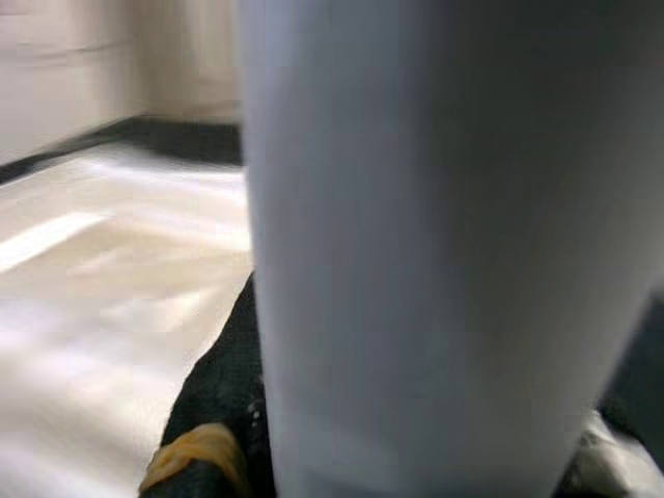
Of the leg at (415, 239) and the surface at (79, 257), the one farther from the camera is the surface at (79, 257).
The depth at the surface at (414, 465) is 2.5 inches.
Along the optical axis, the surface at (35, 276) is offset behind the surface at (128, 371) by 3.9 inches.
